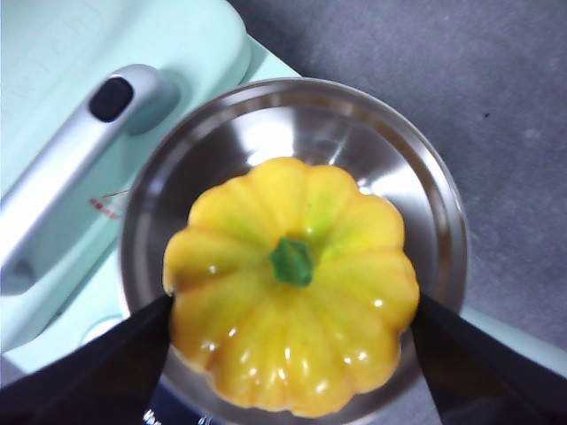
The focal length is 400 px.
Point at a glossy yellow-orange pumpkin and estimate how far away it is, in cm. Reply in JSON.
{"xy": [290, 276], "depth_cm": 10.1}
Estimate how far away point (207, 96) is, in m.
0.24
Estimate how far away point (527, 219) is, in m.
0.33
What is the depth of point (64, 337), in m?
0.26
